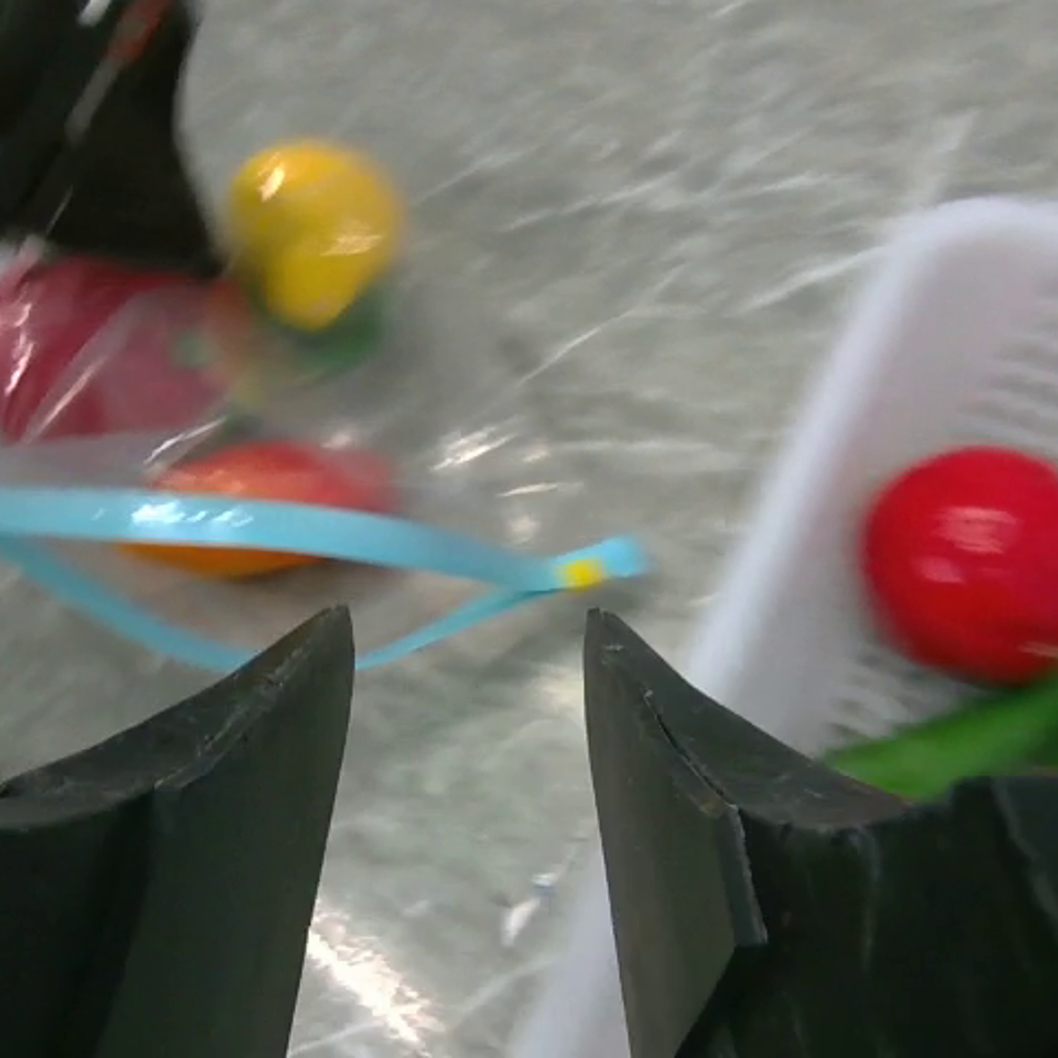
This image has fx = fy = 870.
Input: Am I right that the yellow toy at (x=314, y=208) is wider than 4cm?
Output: yes
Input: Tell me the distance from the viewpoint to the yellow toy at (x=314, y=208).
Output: 0.350m
